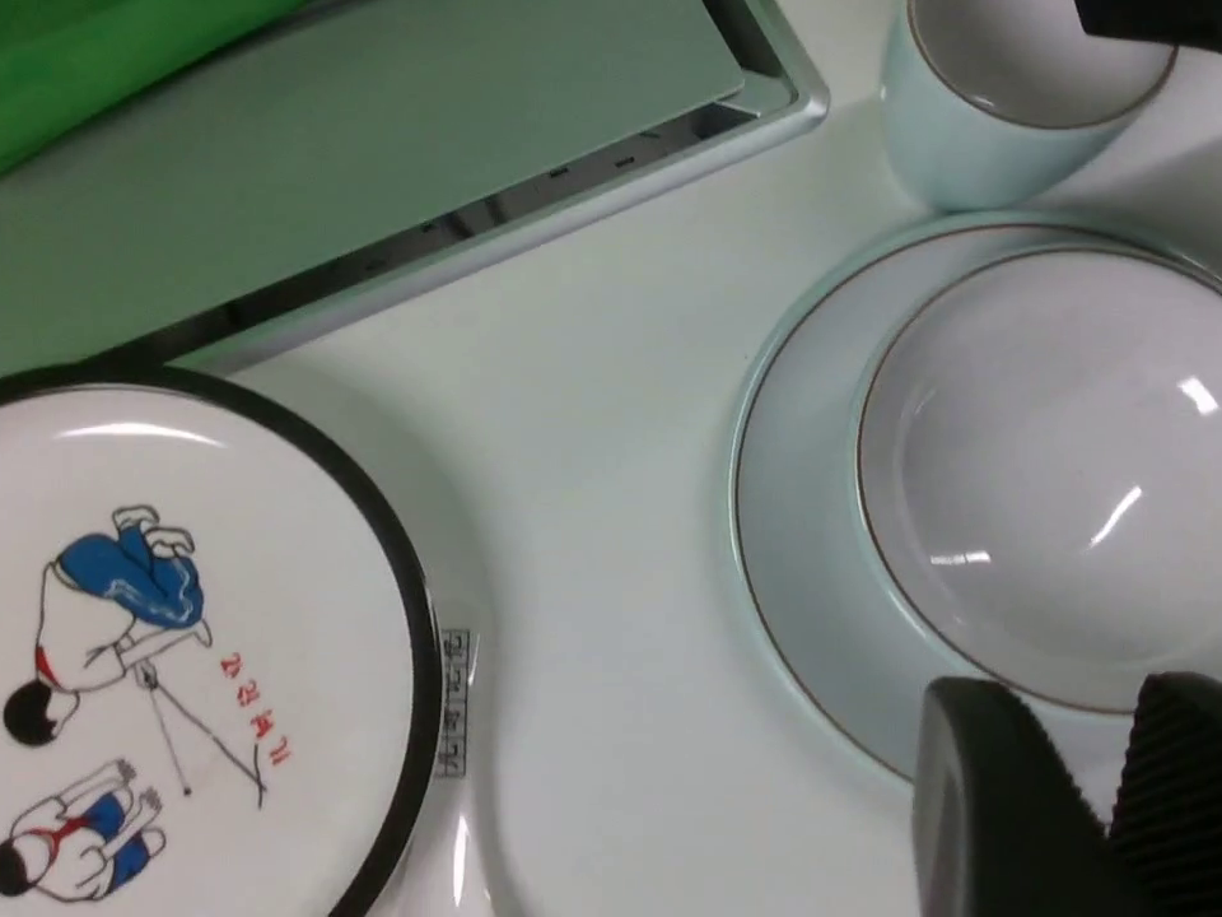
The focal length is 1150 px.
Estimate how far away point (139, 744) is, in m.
0.312
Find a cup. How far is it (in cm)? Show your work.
Position in the image: (1015, 93)
Edge pixels: (882, 105), (1144, 105)
Size in the image = 1144 - 882 = 262 px
True size ~ 7.4 cm
Depth = focal length * true size / size in the image = 1150 * 7.4 / 262 = 32.5 cm
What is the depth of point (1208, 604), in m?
0.324
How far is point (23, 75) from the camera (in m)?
0.346
